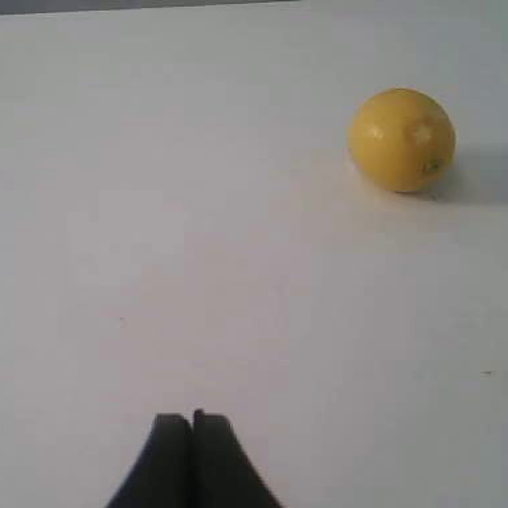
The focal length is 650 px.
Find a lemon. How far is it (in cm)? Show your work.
Position in the image: (401, 139)
Edge pixels: (364, 102), (439, 178)
Size in the image = √((439 − 364)² + (178 − 102)²) = 107 px
Physical size ≈ 6.4 cm
Distance = focal length × physical size ÷ size in the image = 650 × 6.4 ÷ 107 = 38.9 cm
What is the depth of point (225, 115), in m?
0.506
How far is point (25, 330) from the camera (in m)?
0.340
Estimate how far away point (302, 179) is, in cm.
43.3
